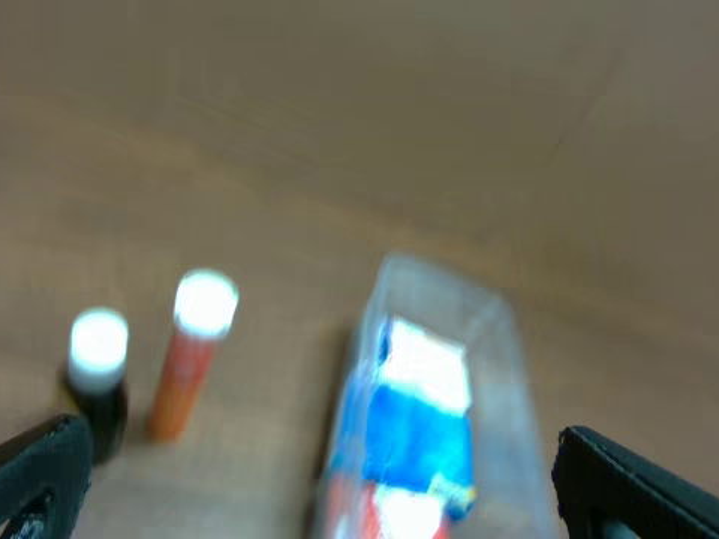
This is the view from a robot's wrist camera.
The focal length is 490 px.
(1) To bring the white cap at (x=101, y=331) and the gripper together by moving only the white cap at (x=101, y=331), which way should it go in the camera view: left or right?
Solution: right
(2) Suppose the white cap at (x=101, y=331) gets nudged to the left in the picture; would it end up more centred?
Solution: no
